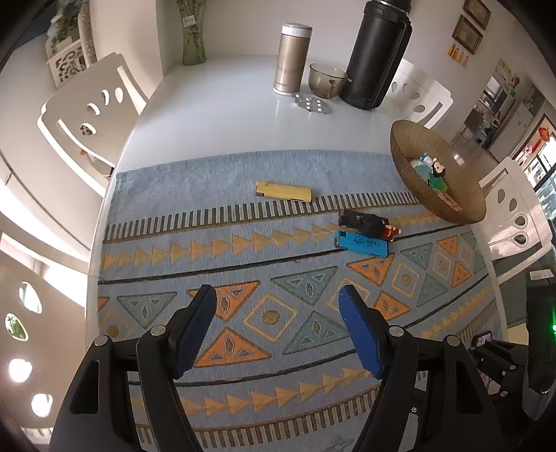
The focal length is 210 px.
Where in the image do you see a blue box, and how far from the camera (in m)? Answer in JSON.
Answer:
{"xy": [361, 242], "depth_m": 0.267}

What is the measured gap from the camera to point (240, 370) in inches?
7.50

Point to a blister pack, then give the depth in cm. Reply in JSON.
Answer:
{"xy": [313, 103], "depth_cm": 44.8}

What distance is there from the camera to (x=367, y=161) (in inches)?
14.49

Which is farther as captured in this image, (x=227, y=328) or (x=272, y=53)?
(x=272, y=53)

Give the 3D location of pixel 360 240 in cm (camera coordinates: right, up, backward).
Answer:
(11.3, -1.1, -26.8)

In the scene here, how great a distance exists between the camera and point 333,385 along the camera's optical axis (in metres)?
0.190

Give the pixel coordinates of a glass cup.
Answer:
(327,80)

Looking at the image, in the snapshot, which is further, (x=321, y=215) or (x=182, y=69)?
(x=182, y=69)

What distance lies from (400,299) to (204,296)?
0.856 feet

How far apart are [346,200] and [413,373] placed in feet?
0.945

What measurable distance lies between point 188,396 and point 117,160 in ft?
1.312

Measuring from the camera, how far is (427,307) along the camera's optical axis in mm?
243

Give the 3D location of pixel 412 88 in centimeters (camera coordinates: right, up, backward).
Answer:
(52.7, 55.6, -55.4)

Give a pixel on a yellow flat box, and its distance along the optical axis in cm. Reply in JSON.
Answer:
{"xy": [283, 190], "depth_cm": 29.3}

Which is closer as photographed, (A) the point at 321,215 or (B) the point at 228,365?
(B) the point at 228,365

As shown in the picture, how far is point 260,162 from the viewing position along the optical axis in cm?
32.6

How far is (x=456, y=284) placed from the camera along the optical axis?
26.5cm

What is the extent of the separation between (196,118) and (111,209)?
0.252 metres

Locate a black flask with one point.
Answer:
(377, 52)

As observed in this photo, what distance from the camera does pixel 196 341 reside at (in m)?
0.081

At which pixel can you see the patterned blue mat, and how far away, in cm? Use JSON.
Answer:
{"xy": [243, 278], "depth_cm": 24.0}

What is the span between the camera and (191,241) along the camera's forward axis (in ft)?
0.829
